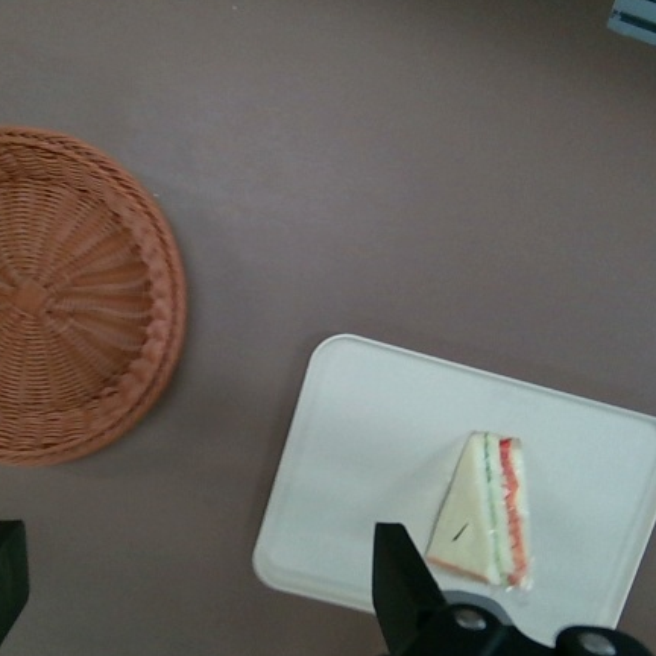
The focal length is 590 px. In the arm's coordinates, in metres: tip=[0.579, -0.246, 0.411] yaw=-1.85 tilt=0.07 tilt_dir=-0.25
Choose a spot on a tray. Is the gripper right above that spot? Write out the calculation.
Tray: pixel (384, 419)
Going straight down, the gripper lands at: (234, 355)
Error right in the image ~ 0.145 m
Error up in the image ~ -0.064 m
Image right, in the arm's axes = (cos(yaw), sin(yaw)) = (cos(-1.85), sin(-1.85)) = (-0.276, -0.961)
Image up, in the arm's axes = (-sin(yaw), cos(yaw)) = (0.961, -0.276)
Move = error right * image right + error up * image up = 0.145 * (-0.276, -0.961) + (-0.064) * (0.961, -0.276) = (-0.102, -0.122) m
Target = tip + move = (0.579, -0.246) + (-0.102, -0.122) = (0.477, -0.368) m
Distance to move = sqrt((-0.102)**2 + (-0.122)**2) = 0.159 m
Lined up (within 0.02 m)? 0.159 >= 0.02, so no
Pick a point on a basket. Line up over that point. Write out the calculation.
Basket: pixel (20, 287)
Going straight down, the gripper lands at: (234, 355)
Error right in the image ~ -0.198 m
Error up in the image ~ 0.068 m
Image right, in the arm's axes = (cos(yaw), sin(yaw)) = (cos(-1.85), sin(-1.85)) = (-0.276, -0.961)
Image up, in the arm's axes = (-sin(yaw), cos(yaw)) = (0.961, -0.276)
Move = error right * image right + error up * image up = -0.198 * (-0.276, -0.961) + 0.068 * (0.961, -0.276) = (0.120, 0.172) m
Target = tip + move = (0.579, -0.246) + (0.120, 0.172) = (0.699, -0.074) m
Distance to move = sqrt(0.120**2 + 0.172**2) = 0.210 m
Already lined up (within 0.02 m)? 0.210 >= 0.02, so no
